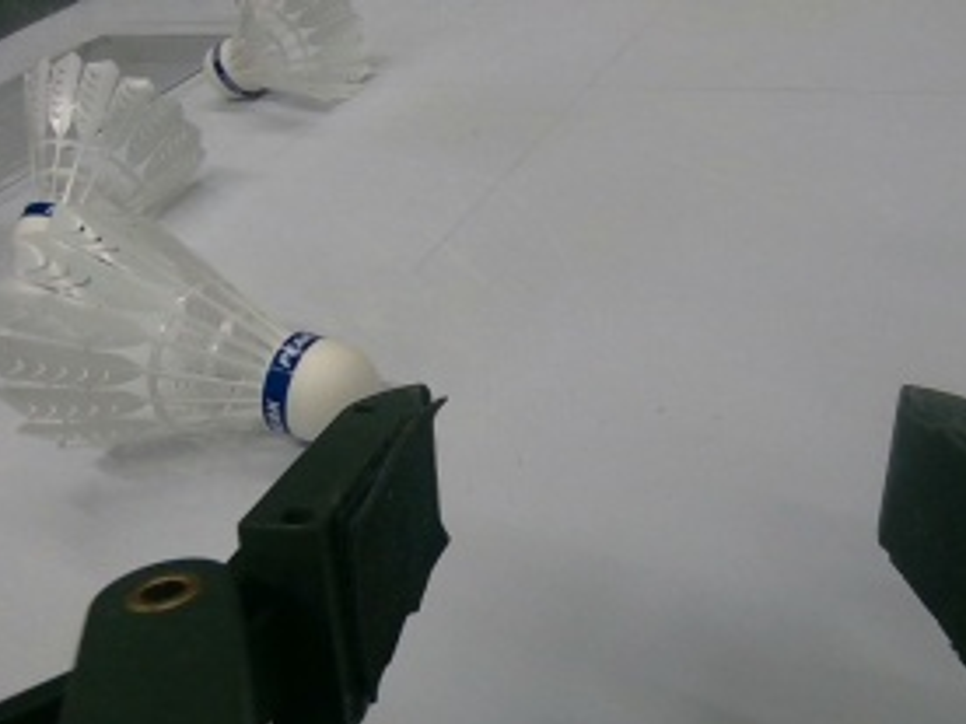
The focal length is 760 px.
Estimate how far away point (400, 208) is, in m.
0.272
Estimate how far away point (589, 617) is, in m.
0.146
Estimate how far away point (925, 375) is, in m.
0.176
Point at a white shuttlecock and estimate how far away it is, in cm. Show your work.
Position in the image: (295, 47)
Edges: (211, 50), (362, 50)
Size in pixels = 362 - 211 = 151 px
True size ≈ 7.1 cm
Distance from the camera = focal length × true size / size in pixels = 760 × 7.1 / 151 = 35.7 cm
